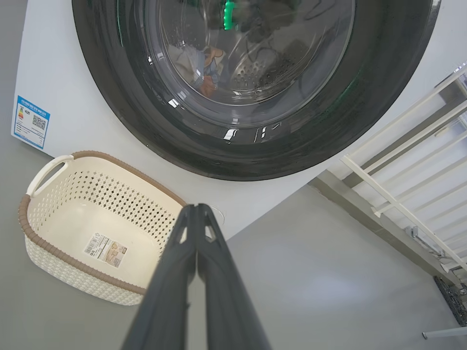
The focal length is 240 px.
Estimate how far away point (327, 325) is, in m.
0.712
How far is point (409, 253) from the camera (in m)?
1.519
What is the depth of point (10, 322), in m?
0.335
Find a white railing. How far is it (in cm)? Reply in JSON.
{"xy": [426, 161], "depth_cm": 127.7}
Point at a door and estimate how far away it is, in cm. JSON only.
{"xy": [272, 150], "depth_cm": 39.6}
